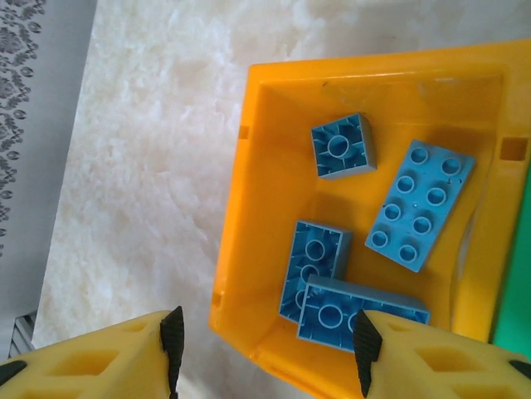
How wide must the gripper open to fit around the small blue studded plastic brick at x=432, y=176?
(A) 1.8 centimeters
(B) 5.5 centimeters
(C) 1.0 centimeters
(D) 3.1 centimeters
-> (D) 3.1 centimeters
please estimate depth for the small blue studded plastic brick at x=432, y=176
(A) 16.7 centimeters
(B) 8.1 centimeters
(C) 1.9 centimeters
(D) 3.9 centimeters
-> (A) 16.7 centimeters
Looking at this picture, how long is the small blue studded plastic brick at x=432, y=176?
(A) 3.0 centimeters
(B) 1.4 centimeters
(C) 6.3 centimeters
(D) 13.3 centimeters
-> (C) 6.3 centimeters
